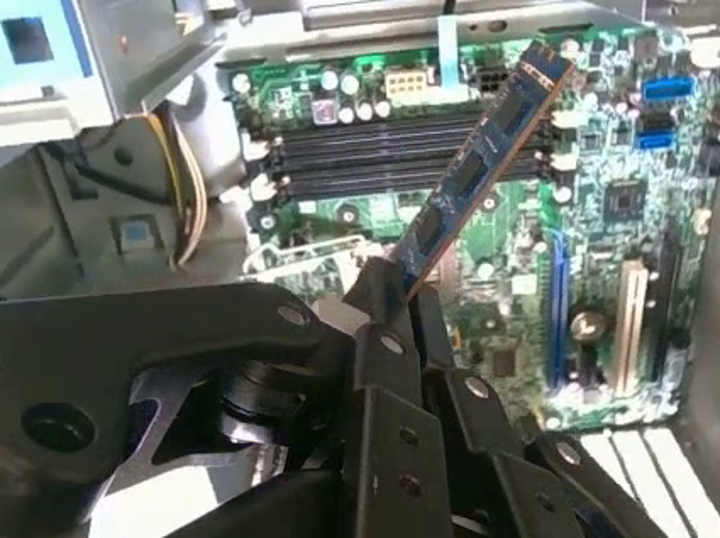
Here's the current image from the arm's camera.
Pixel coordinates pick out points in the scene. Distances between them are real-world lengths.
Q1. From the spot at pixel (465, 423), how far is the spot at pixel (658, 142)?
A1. 27.8 cm

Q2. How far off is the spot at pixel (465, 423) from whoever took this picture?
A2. 10.6 cm

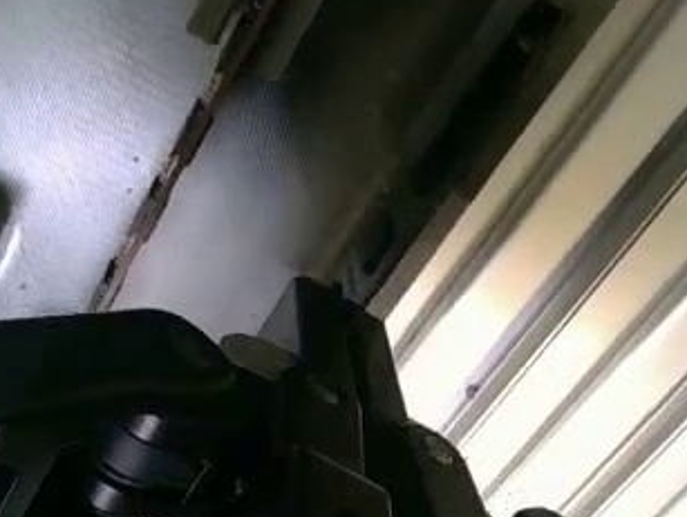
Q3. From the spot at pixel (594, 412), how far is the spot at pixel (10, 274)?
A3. 12.6 cm

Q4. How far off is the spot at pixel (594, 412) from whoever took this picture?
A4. 19.5 cm

